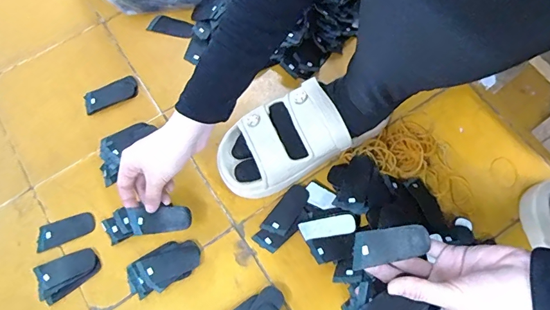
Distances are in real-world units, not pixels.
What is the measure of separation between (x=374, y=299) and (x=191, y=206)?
268 mm

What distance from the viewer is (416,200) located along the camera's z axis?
0.507m

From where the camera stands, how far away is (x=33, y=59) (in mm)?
608

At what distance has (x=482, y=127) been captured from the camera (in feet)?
1.851

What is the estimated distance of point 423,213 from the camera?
50.2cm

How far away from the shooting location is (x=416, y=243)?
367 millimetres

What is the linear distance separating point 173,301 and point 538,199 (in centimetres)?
46.8

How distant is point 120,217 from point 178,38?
288 millimetres

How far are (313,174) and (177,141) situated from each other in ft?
0.654

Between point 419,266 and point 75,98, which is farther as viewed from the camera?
point 75,98

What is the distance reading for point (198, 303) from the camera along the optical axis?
48.0cm

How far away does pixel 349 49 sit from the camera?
61.5cm

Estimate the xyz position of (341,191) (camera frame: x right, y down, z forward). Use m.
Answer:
(0.085, 0.046, 0.507)

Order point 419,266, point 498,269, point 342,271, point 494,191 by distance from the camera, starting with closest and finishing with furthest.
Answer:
point 498,269 < point 419,266 < point 342,271 < point 494,191

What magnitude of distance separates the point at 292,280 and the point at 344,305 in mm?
69

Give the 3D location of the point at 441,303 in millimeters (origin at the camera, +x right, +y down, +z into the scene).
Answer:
(141, 125, 335)

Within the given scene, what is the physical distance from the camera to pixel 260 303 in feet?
1.523

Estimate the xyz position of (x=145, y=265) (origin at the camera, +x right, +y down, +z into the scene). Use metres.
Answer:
(-0.159, 0.136, 0.485)

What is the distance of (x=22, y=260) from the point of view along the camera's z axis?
1.641 feet

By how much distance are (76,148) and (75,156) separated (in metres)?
0.012

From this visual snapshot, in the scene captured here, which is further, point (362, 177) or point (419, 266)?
point (362, 177)

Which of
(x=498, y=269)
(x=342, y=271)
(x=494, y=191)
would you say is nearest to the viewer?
(x=498, y=269)
